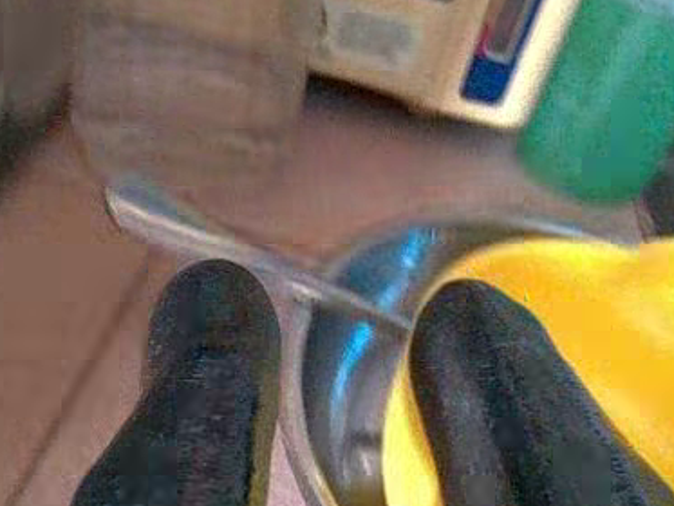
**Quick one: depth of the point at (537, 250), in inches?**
7.1 inches

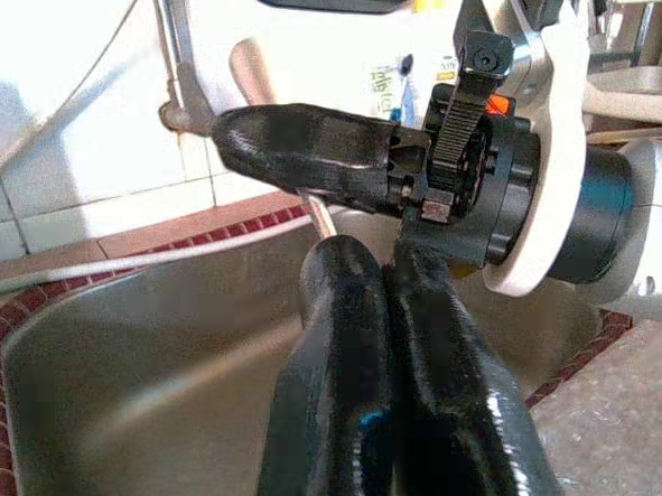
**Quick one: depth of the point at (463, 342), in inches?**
2.6 inches

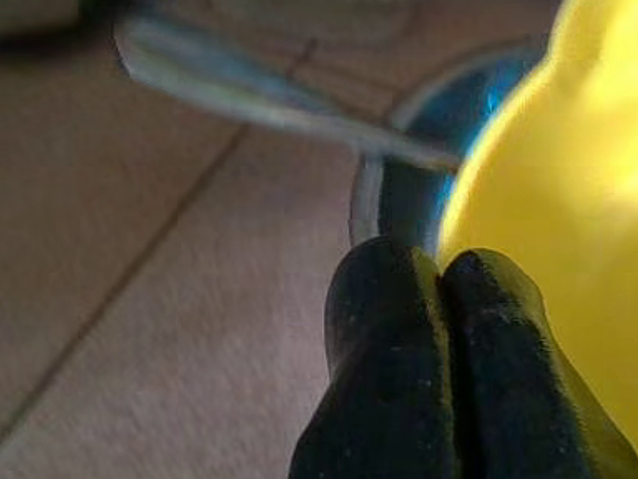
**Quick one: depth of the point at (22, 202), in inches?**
6.9 inches

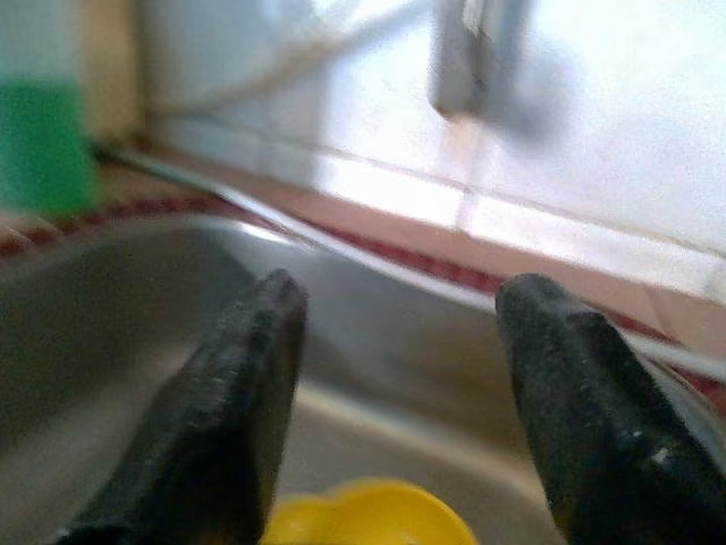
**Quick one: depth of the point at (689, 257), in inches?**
13.2 inches

